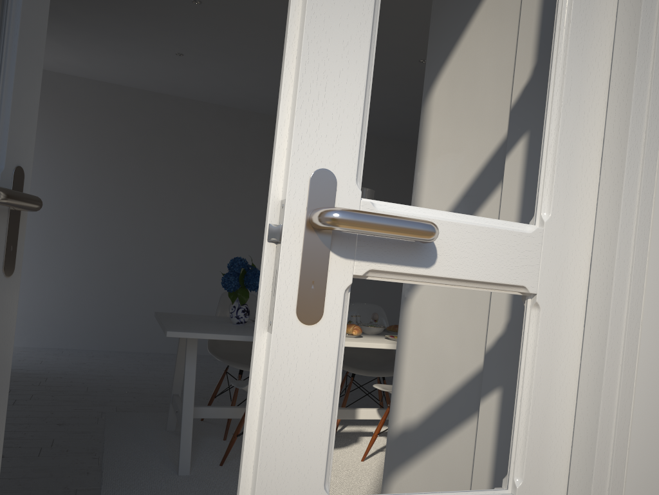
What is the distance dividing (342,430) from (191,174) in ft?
10.8

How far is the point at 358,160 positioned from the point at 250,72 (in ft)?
14.0

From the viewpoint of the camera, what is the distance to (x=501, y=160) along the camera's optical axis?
1405 mm

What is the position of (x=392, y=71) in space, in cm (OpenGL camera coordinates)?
(48, 153, -440)

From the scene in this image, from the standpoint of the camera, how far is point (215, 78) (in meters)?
5.03

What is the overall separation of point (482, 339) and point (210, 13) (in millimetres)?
3141

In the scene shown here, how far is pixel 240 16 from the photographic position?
3.69 meters

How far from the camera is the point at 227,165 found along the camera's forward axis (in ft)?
19.4

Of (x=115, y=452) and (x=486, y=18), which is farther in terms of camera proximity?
(x=115, y=452)

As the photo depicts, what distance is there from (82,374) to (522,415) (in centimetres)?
419

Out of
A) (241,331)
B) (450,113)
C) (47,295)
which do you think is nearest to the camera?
(450,113)

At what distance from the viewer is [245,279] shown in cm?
293

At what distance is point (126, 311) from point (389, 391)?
12.0 ft

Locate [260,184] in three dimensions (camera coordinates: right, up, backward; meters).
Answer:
(-0.73, 0.91, -6.03)

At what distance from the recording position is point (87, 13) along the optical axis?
12.8 ft

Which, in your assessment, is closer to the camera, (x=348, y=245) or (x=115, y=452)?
(x=348, y=245)

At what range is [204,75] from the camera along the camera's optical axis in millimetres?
4952

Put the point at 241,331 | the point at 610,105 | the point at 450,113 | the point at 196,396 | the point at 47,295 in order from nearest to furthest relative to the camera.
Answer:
the point at 610,105
the point at 450,113
the point at 241,331
the point at 196,396
the point at 47,295

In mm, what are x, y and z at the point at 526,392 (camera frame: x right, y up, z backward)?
(326, -202, -943)

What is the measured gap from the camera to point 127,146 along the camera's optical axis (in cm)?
556

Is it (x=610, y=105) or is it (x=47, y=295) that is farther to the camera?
(x=47, y=295)

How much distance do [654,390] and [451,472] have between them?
648 mm

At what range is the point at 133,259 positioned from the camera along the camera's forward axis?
18.4ft
